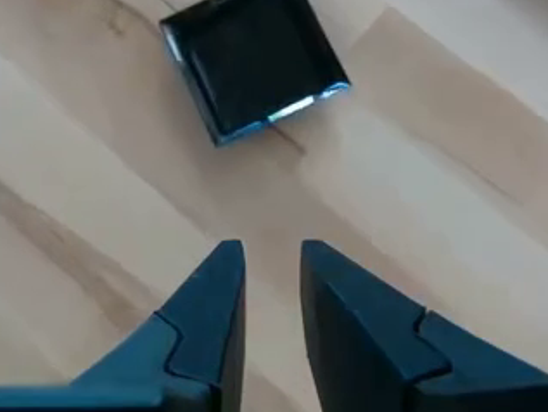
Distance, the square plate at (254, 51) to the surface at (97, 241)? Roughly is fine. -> Roughly 11 cm.
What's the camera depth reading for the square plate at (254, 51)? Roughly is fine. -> Roughly 25 cm.
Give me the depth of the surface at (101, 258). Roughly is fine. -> Roughly 25 cm.
